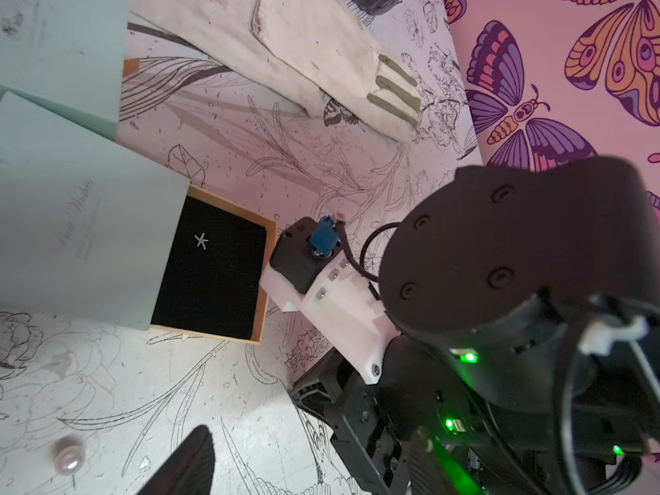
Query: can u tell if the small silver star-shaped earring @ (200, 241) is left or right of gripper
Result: Left
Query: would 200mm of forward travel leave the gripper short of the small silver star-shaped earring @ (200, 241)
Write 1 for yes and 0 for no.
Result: 0
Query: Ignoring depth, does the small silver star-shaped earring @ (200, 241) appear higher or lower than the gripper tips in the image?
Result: Higher
